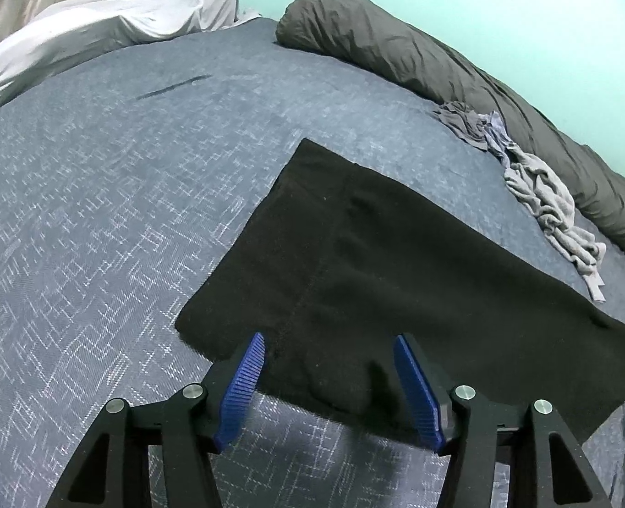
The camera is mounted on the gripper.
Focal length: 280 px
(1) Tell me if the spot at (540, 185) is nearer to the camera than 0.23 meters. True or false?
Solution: false
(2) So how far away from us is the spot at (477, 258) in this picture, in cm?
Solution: Approximately 22.5 centimeters.
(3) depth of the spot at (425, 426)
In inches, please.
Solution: Its depth is about 2.6 inches.
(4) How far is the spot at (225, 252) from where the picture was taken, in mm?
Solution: 192 millimeters or so.
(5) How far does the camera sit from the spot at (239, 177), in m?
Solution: Looks like 0.249 meters.
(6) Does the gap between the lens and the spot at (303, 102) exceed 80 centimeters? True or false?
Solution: false
